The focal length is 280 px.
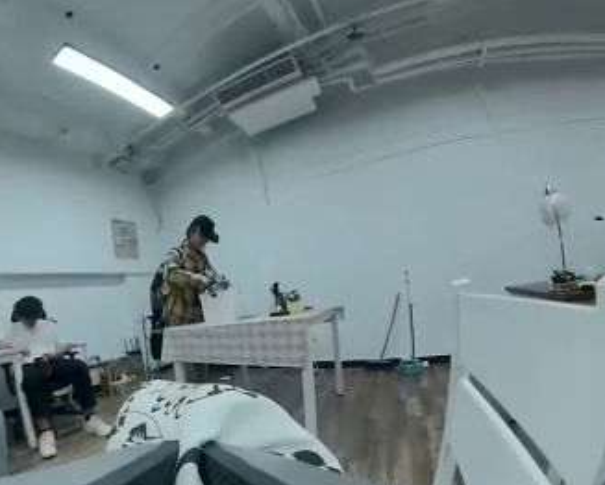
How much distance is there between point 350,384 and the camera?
8.174 ft

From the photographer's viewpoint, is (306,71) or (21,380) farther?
(306,71)

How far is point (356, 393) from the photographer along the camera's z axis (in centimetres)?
223.5

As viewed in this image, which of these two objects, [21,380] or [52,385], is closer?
[21,380]

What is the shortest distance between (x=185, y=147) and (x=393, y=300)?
3.380 metres

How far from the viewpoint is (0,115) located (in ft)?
5.492

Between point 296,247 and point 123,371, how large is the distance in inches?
102.26

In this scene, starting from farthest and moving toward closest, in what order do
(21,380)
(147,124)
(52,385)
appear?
(147,124), (52,385), (21,380)

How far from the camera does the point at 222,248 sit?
3.615 metres

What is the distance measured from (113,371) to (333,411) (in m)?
2.512

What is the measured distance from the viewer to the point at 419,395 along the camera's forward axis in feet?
6.742

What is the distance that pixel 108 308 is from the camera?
274.7 centimetres

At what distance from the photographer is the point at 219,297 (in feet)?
5.938

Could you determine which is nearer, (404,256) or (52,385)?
(52,385)

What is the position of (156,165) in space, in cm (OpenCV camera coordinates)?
(-210.1, -126.0, 383.2)

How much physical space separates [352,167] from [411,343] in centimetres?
191.2

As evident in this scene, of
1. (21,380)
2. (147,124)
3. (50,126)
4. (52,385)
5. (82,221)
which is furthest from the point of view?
(147,124)

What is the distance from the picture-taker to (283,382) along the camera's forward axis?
2674 millimetres

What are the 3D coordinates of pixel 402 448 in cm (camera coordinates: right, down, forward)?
(62.5, 104.3, 131.6)

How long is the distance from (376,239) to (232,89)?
213.5 cm

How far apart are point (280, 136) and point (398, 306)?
2.398m

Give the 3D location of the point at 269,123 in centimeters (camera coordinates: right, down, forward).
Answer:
(-32.4, -141.0, 330.4)

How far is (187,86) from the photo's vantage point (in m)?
3.000
